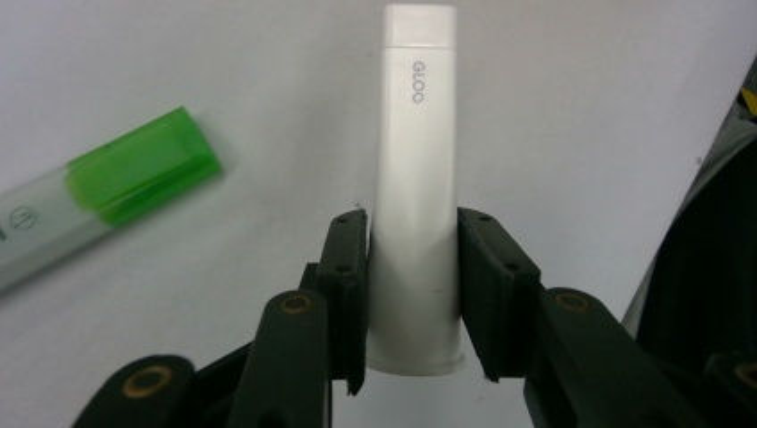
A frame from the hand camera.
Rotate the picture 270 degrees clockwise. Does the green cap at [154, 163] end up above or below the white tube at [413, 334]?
below
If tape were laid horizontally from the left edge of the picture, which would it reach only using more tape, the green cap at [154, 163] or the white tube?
the white tube
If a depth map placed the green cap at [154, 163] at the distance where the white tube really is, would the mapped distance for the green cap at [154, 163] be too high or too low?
too low
